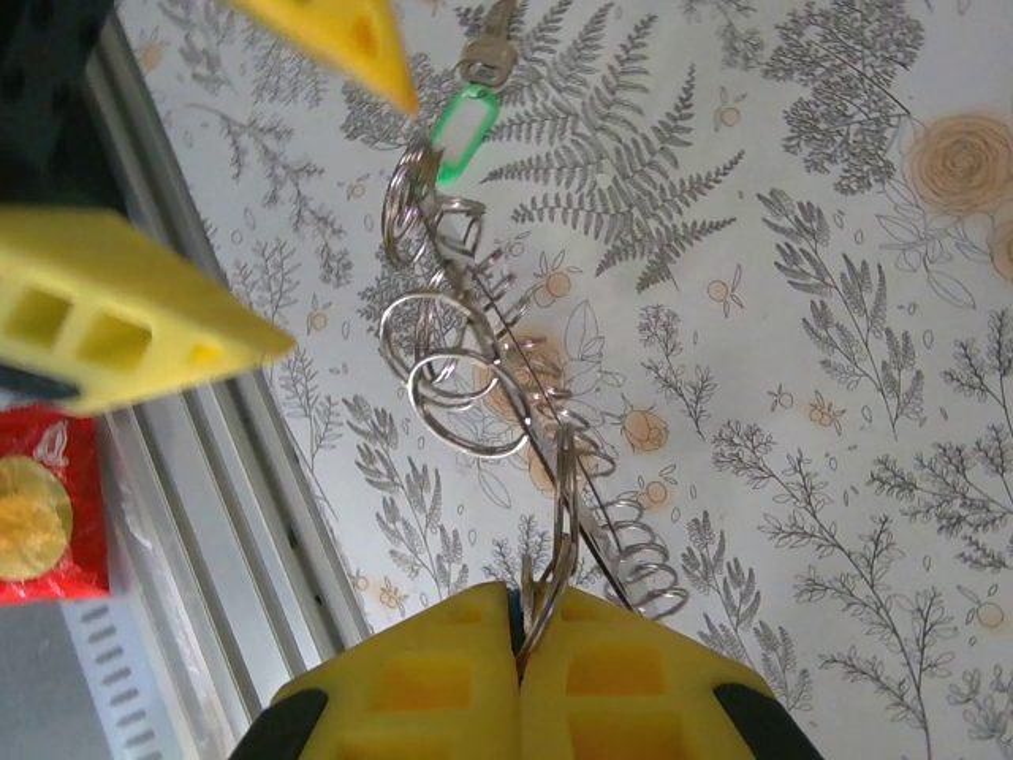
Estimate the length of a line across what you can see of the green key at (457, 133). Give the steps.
Actual span ≈ 2.2 cm
Edges: (438, 121), (479, 148)
Span in pixels = √((479 - 438)² + (148 - 121)²) = 49 px
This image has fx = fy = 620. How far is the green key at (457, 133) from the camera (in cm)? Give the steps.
Depth = focal length · actual span / span in pixels = 620 · 2.2 / 49 = 27.8 cm
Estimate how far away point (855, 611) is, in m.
0.242
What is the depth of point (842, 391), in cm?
24.5
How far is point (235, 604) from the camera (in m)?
0.299
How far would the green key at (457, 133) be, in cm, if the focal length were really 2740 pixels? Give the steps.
Depth = focal length · actual span / span in pixels = 2740 · 2.2 / 49 = 123.0 cm
